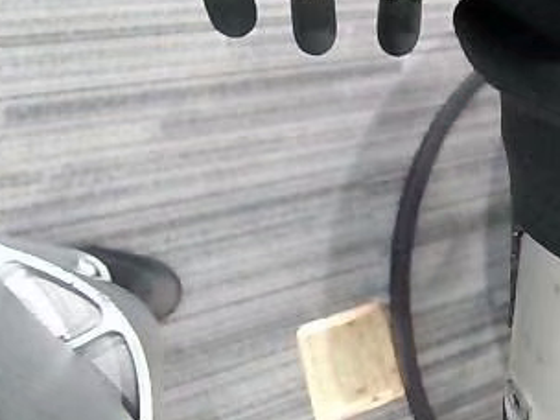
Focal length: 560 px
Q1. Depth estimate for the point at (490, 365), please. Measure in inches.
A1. Around 25.5 inches

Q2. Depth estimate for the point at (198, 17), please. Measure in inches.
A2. Around 23.8 inches

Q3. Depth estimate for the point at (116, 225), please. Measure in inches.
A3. Around 22.8 inches

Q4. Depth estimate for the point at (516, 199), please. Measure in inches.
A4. Around 3.2 inches

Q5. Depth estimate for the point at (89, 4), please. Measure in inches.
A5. Around 23.0 inches

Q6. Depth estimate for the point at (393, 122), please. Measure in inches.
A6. Around 25.2 inches

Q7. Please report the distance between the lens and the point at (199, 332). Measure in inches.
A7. Around 23.2 inches

